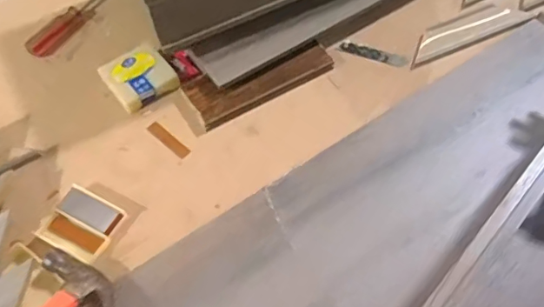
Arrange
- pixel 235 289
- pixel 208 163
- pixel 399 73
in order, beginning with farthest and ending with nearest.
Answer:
pixel 399 73 → pixel 208 163 → pixel 235 289

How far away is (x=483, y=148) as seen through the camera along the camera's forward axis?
560 mm

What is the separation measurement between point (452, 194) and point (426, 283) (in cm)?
10.4

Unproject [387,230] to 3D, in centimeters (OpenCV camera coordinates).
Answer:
(12.7, 8.4, 52.8)

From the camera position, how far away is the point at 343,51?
649mm

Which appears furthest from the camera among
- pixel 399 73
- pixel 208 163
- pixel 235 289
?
pixel 399 73

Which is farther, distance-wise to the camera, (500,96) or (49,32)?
(49,32)

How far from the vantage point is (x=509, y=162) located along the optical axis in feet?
1.808

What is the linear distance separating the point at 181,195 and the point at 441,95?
33.0cm

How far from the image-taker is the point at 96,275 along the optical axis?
48.1 centimetres

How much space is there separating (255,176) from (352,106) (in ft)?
0.495

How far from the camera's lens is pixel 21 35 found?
683 millimetres

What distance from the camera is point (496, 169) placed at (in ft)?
1.792

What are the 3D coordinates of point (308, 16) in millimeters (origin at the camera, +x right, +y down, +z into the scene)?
(47, -171, 636)

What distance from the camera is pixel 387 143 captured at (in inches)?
21.88

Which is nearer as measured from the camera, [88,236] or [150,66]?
[88,236]

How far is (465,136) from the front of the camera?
56.7cm

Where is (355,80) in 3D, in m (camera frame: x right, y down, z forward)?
(0.107, -0.092, 0.626)

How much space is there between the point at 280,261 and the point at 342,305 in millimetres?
80

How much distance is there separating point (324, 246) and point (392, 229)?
0.079 meters

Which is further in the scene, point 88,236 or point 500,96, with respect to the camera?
point 500,96

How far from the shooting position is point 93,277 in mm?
477

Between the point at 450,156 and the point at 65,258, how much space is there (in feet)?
1.400
